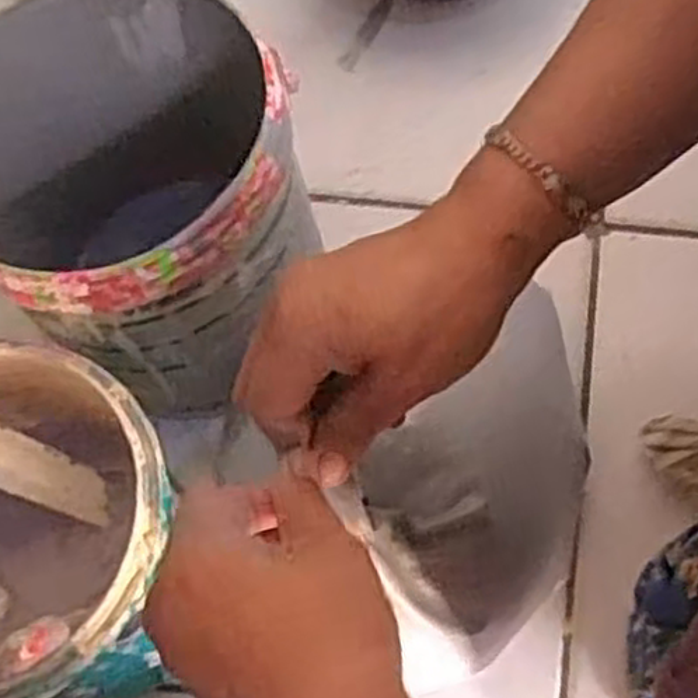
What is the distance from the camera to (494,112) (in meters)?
0.696

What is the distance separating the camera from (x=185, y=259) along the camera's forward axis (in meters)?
0.464

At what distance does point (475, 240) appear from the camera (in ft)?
1.150

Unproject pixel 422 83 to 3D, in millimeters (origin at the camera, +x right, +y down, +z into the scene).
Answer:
(55, -191, 714)

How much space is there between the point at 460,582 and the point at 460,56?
0.420m

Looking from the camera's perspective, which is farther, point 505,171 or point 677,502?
point 677,502

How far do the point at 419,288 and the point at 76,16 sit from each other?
0.964ft

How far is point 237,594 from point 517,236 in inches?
6.16

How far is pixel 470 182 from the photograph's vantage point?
1.207ft

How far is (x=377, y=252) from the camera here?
0.372 m

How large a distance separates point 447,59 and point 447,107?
4.2 centimetres

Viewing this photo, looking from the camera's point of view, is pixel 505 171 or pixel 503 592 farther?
pixel 503 592

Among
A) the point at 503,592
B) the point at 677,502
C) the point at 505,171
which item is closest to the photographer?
the point at 505,171

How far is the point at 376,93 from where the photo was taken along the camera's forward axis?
710mm

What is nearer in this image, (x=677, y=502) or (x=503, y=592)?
(x=503, y=592)

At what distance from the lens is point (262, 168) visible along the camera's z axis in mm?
472

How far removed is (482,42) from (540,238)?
40.6cm

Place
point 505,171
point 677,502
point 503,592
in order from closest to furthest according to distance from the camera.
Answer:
point 505,171
point 503,592
point 677,502

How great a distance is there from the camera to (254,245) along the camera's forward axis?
1.627ft

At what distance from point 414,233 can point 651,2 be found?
0.402ft

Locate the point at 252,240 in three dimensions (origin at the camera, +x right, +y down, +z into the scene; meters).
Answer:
(-0.045, -0.053, 0.491)

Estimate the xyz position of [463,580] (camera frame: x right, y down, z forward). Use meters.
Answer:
(0.053, 0.106, 0.448)

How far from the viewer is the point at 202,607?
0.320 metres
